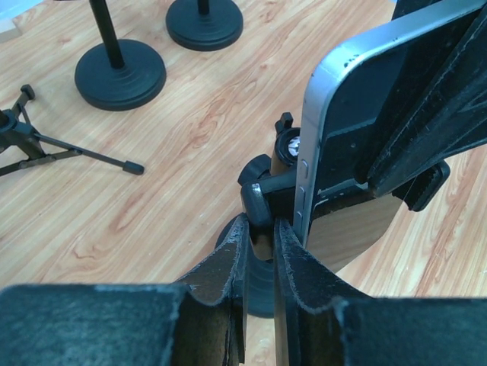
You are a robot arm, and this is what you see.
Along the approach vector, what's the offset from the TCP to the small tripod at column 3, row 133?
=> 144 millimetres
In which direction and by how much should the end effector translate sideways to align with the small tripod at column 3, row 133?
=> left 240 millimetres
